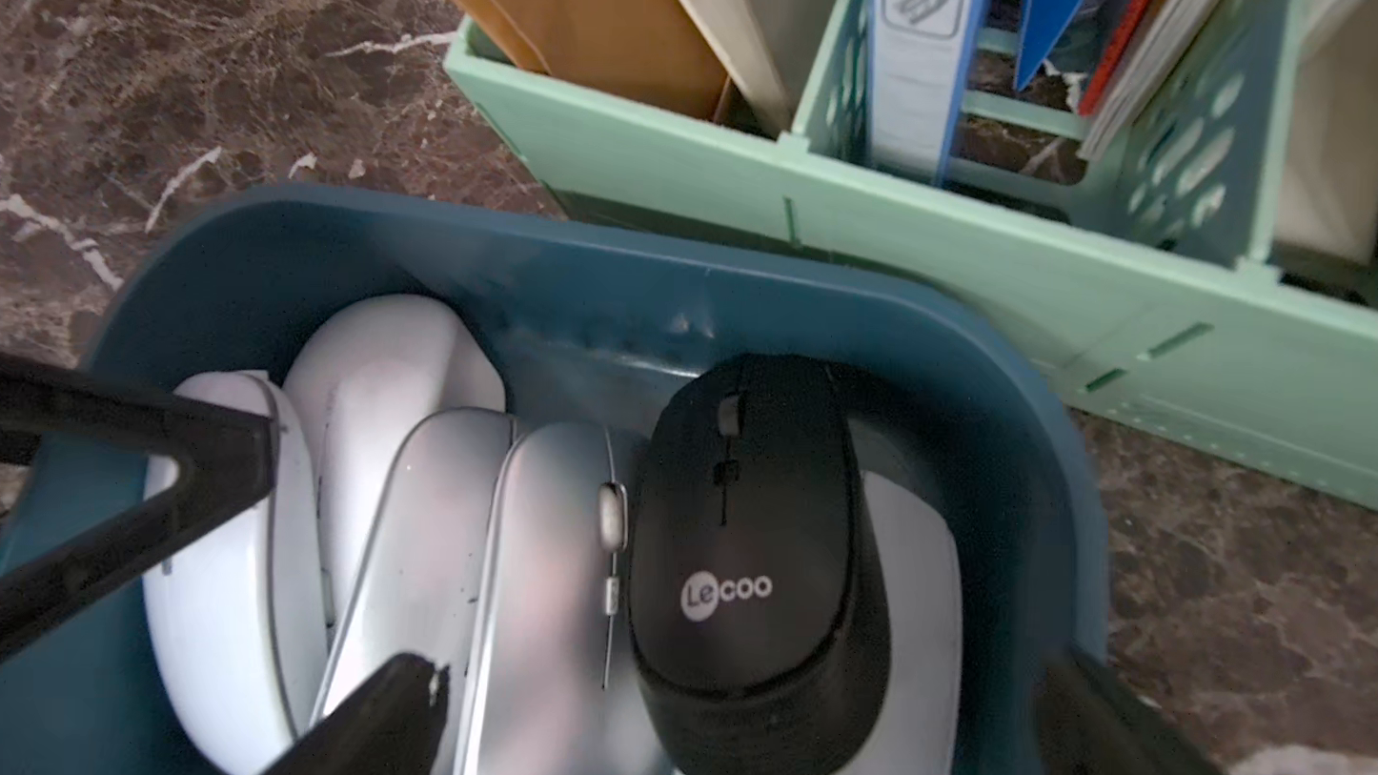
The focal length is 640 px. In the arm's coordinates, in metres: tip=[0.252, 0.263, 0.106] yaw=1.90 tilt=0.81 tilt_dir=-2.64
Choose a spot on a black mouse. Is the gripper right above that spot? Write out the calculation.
Black mouse: pixel (749, 562)
Going straight down, the gripper lands at: (758, 663)
Gap right in the picture: about -0.002 m
Gap up in the picture: about 0.016 m
Picture right, in the arm's axes = (cos(yaw), sin(yaw)) = (cos(1.90), sin(1.90)) = (-0.323, 0.946)
Picture up, in the arm's axes = (-sin(yaw), cos(yaw)) = (-0.946, -0.323)
Move = gap right * picture right + gap up * picture up = -0.002 * (-0.323, 0.946) + 0.016 * (-0.946, -0.323) = (-0.014, -0.007) m
Goal = tip + move = (0.252, 0.263) + (-0.014, -0.007) = (0.238, 0.256) m
Distance to move = sqrt((-0.014)^2 + (-0.007)^2) = 0.016 m
Lined up (within 0.02 m)? 0.016 < 0.02, so yes
